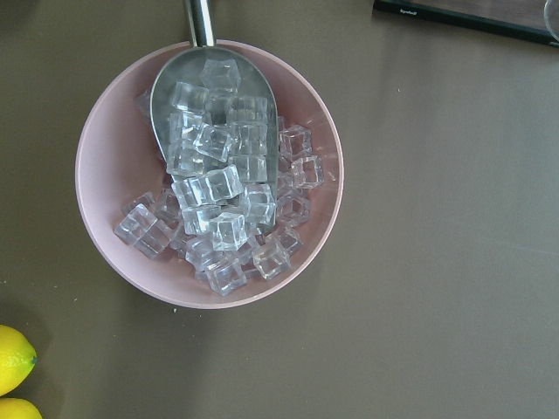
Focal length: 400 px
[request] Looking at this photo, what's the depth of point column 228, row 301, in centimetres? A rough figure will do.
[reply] 30 cm
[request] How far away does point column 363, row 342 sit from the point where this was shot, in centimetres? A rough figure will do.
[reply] 39 cm
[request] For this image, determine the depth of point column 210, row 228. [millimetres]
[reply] 313 mm
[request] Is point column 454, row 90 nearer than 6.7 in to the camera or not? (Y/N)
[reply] N
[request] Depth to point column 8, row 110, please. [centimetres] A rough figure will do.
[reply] 40 cm
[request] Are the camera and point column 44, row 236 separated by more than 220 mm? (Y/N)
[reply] Y
